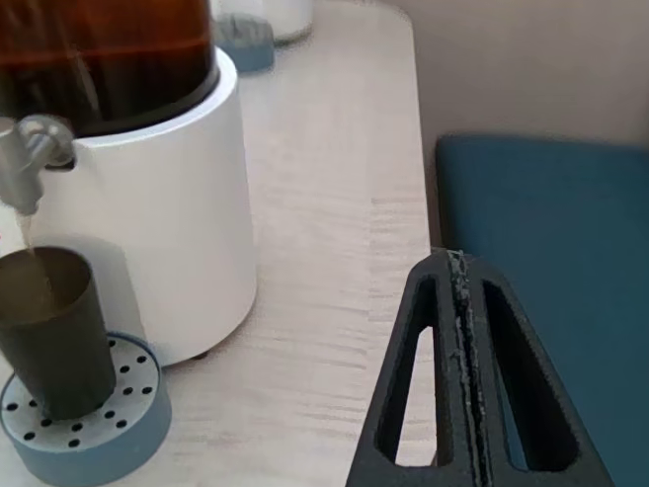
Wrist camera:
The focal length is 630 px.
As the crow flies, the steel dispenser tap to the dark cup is 4.5 inches.
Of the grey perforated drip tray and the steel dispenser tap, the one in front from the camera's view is the steel dispenser tap.
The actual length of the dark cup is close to 5.0 inches.
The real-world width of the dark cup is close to 2.8 inches.
